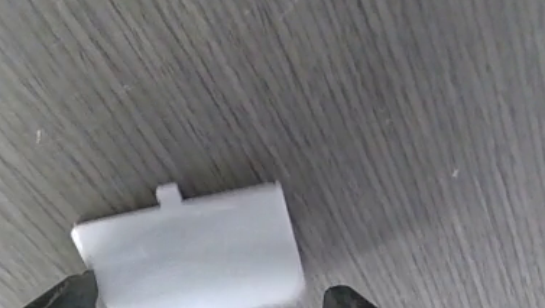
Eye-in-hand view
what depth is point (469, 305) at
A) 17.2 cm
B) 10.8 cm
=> A
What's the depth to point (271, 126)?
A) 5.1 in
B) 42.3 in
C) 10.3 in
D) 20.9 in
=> A
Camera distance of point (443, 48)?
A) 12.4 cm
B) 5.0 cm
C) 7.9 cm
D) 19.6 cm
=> A
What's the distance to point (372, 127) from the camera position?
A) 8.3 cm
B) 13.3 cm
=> B
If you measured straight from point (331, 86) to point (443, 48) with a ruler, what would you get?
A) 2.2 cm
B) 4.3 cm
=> A
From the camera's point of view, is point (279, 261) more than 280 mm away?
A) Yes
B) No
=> B
